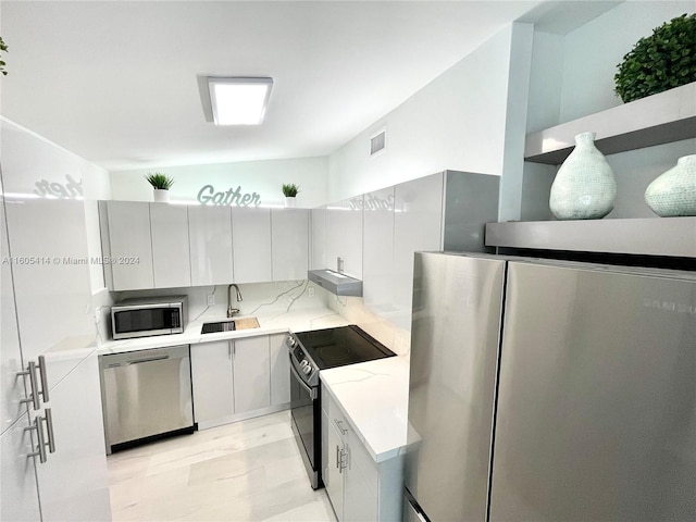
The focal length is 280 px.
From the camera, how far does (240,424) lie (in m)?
2.73

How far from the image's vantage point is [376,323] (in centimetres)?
246

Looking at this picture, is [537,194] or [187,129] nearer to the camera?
[537,194]

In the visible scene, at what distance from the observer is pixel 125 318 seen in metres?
2.45

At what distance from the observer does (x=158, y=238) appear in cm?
261

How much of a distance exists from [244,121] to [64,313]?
4.71 feet

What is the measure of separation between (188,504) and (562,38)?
11.3ft

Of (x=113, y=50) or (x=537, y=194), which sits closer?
(x=113, y=50)

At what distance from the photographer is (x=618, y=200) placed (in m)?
1.07

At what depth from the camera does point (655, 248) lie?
0.69m

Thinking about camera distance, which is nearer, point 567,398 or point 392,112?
point 567,398

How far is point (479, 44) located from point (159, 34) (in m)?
1.38

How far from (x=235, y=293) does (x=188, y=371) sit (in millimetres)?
927

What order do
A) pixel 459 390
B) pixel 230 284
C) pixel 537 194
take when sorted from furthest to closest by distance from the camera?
pixel 230 284 → pixel 537 194 → pixel 459 390

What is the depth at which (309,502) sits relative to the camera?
76.5 inches

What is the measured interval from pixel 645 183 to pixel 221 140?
2.56 m

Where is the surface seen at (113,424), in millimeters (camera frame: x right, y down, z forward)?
(-1929, 1347, 2314)

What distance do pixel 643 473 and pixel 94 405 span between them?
2033 millimetres

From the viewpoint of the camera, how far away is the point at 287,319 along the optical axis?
3092mm

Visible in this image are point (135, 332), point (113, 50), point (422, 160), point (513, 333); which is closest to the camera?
point (513, 333)

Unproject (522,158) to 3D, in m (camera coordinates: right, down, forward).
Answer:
(0.81, -0.48, 1.31)

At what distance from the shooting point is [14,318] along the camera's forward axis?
897 mm

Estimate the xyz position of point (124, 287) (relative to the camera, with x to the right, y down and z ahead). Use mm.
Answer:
(-2015, 240, 2535)
